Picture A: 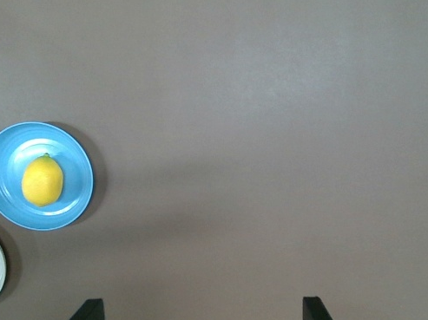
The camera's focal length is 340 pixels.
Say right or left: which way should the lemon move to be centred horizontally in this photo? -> right
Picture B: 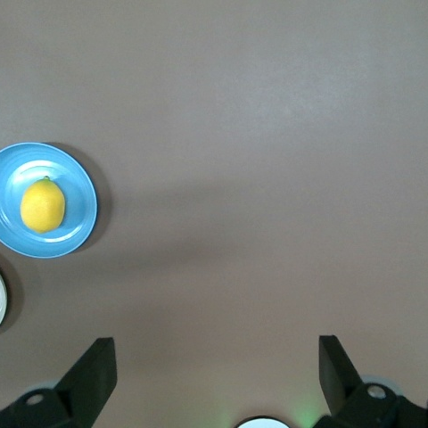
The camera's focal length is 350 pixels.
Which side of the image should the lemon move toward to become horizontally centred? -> right
